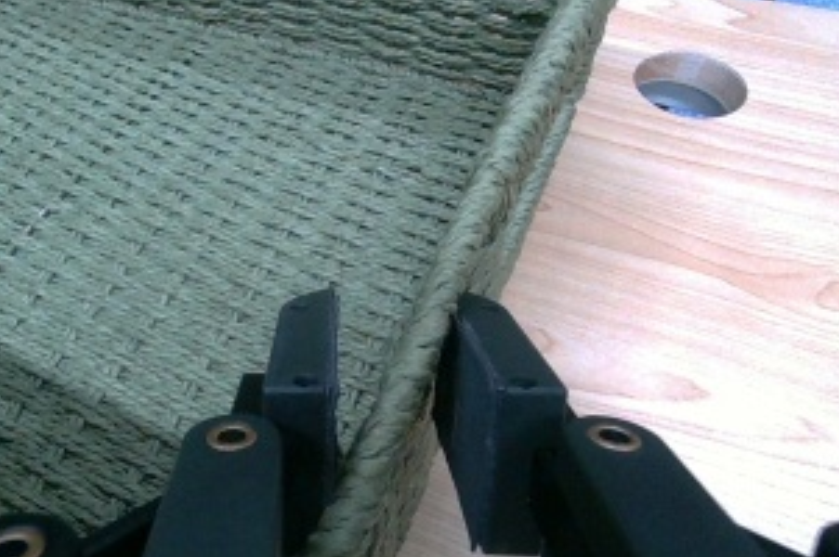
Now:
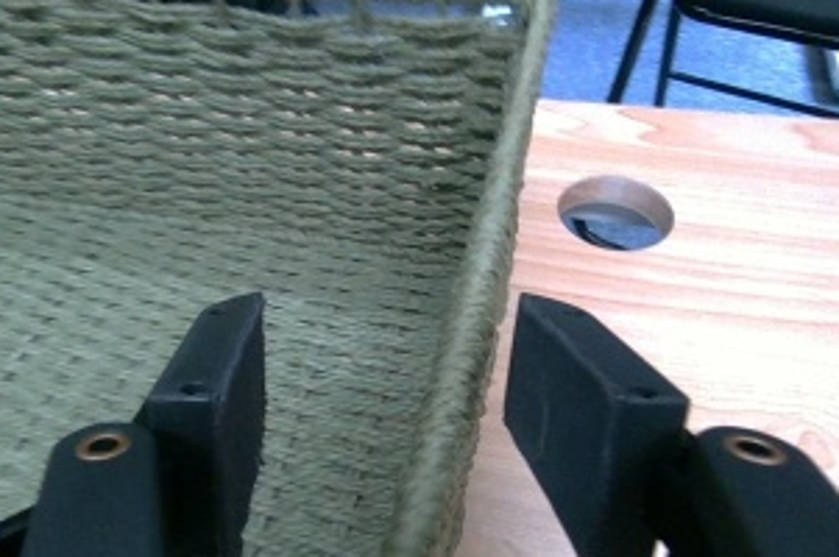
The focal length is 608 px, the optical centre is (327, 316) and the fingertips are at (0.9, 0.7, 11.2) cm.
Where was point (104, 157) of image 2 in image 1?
out of view
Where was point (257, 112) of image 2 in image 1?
out of view
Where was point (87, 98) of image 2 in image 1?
out of view
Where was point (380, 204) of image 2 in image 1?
[466, 41]
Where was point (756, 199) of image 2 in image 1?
[835, 88]
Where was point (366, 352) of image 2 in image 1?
[434, 169]
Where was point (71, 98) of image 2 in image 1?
out of view
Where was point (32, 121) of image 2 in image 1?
out of view
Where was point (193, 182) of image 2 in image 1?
out of view
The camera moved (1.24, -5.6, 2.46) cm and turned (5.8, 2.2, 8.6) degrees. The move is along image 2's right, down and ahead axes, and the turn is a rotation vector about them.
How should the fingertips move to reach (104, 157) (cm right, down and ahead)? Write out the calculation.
In image 1: out of view, so can't triangulate
Depth ≈ 29.0 cm
Right of the camera = (x - centre x) · depth / focal length = (104 - 327) · 29.0 / 608 = -10.6 cm
Down from the camera = (y - centre y) · depth / focal length = (157 - 316) · 29.0 / 608 = -7.6 cm
Offset = (right, down, depth) - fingertips = (-10.6, -7.6, 29.0) - (0.9, 0.7, 11.2) = (-11.5, -8.3, 17.8) cm
Between the fingers? no
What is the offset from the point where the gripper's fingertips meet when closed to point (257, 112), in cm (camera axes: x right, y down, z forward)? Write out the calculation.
In image 1: out of view, so can't triangulate
Depth ≈ 25.0 cm
Right of the camera = (x - centre x) · depth / focal length = (257 - 327) · 25.0 / 608 = -2.9 cm
Down from the camera = (y - centre y) · depth / focal length = (112 - 316) · 25.0 / 608 = -8.4 cm
Offset = (right, down, depth) - fingertips = (-2.9, -8.4, 25.0) - (0.9, 0.7, 11.2) = (-3.8, -9.1, 13.8) cm
Between the fingers? no
